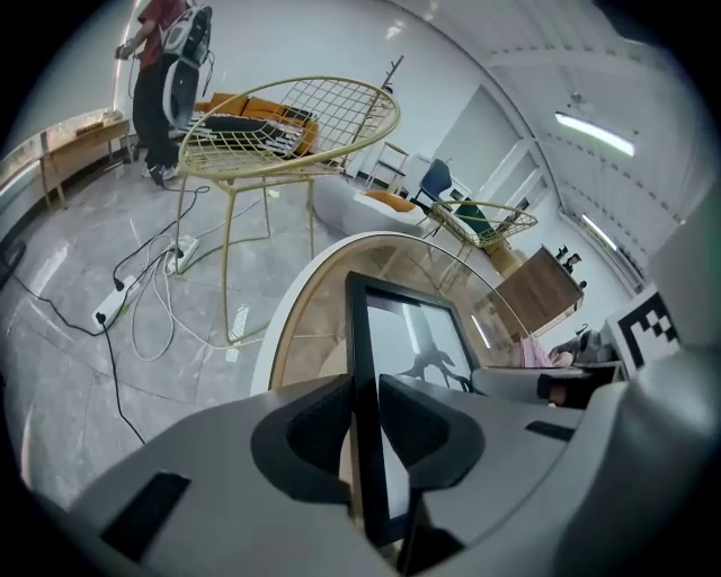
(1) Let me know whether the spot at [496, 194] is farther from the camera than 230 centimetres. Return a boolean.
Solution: True
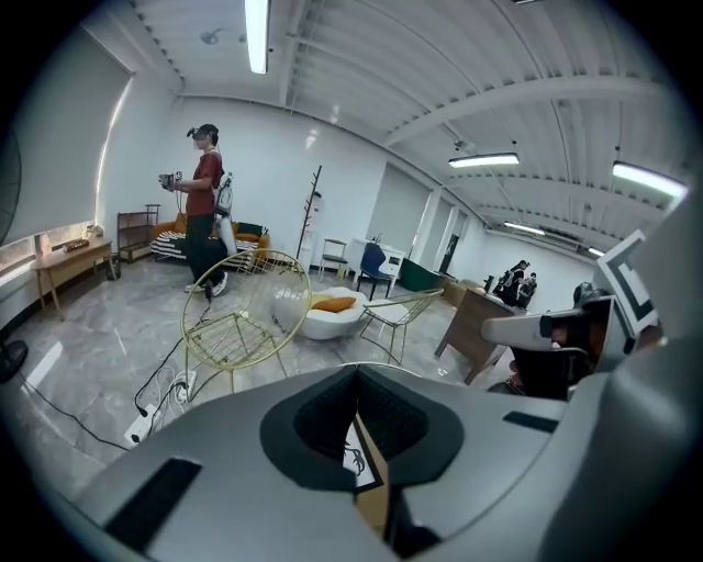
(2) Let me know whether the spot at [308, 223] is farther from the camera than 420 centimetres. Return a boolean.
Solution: False
